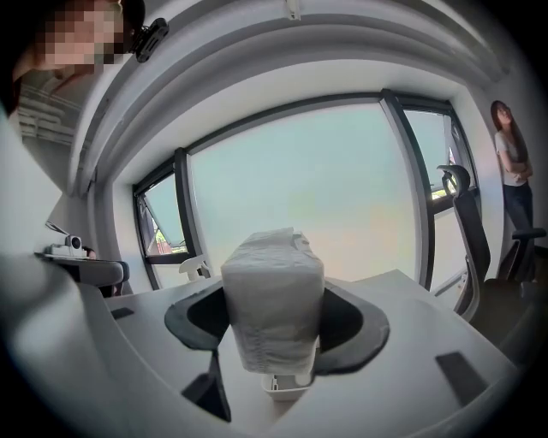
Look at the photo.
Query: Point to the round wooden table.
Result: not found
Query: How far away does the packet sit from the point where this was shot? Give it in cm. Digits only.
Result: 7.1
